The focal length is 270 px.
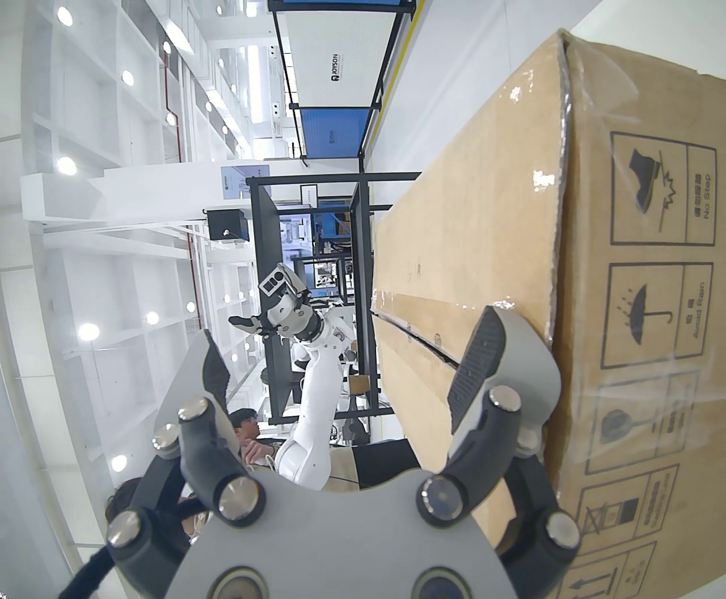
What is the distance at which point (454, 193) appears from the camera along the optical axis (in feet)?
0.454

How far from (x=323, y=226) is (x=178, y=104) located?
10.405 ft

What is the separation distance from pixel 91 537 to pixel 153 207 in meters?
3.505

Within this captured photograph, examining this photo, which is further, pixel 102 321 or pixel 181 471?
pixel 102 321

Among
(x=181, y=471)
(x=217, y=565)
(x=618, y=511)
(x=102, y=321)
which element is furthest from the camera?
(x=102, y=321)

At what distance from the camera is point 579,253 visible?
2.90 inches

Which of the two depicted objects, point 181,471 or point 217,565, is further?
point 181,471

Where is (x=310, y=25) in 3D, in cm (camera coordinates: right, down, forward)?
(-42.3, -240.0, 218.9)

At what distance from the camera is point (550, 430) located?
8.8 cm

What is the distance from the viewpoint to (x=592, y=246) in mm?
73

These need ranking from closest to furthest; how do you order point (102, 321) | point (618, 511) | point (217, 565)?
point (217, 565) < point (618, 511) < point (102, 321)

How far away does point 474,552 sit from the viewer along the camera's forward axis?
4.8cm

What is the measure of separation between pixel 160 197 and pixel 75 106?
123.1 cm

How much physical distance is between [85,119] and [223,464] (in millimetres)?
4562

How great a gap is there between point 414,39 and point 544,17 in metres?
1.630

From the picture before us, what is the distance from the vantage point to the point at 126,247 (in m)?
3.403

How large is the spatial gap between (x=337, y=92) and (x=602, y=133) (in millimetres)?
3803

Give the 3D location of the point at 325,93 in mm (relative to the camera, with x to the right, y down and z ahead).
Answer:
(-396, -2412, 3048)

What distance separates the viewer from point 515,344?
0.263 feet

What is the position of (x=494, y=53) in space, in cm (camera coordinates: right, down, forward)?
(66.0, -121.3, 123.3)

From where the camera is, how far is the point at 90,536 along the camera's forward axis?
2355mm

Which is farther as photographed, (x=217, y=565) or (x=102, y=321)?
(x=102, y=321)

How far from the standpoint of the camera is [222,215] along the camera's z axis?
3646 millimetres
